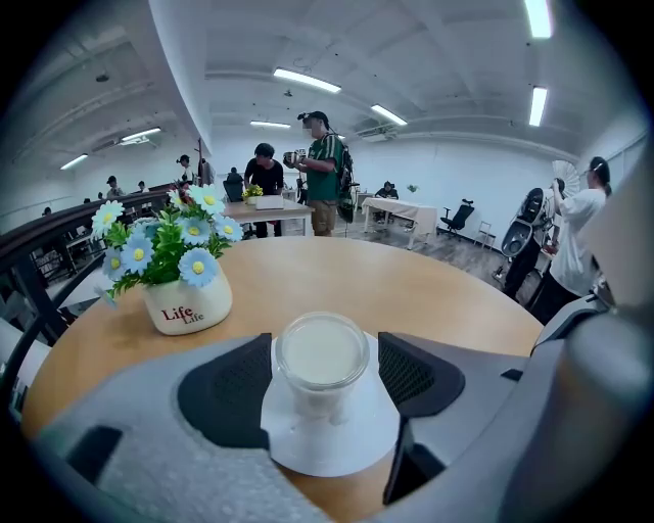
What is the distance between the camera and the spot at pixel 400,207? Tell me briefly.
About 243.6 cm.
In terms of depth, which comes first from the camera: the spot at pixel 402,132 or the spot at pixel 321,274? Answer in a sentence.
The spot at pixel 321,274 is nearer.
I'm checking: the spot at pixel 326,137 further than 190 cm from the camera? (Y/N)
N
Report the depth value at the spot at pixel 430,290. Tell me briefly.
Close to 27.4 cm.
